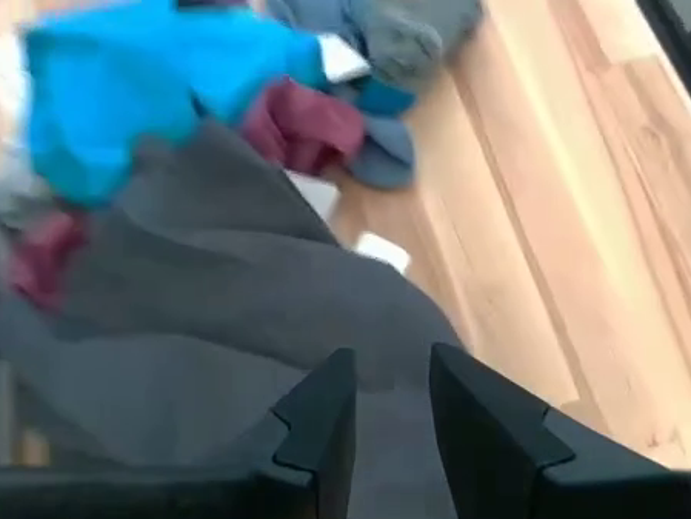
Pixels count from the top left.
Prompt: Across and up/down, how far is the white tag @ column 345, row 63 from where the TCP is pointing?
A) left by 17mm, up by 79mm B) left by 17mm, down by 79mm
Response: A

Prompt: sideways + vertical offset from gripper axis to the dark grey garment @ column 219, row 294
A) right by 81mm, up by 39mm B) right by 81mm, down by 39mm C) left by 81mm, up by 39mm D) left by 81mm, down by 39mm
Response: D

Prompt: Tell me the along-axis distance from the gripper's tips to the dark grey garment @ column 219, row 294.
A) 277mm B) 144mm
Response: B

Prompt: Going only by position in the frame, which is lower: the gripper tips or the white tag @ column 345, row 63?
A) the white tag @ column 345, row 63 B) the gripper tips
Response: B

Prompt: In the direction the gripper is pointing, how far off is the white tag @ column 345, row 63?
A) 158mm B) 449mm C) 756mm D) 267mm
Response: D

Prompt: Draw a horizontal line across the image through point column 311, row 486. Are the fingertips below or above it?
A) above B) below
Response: A

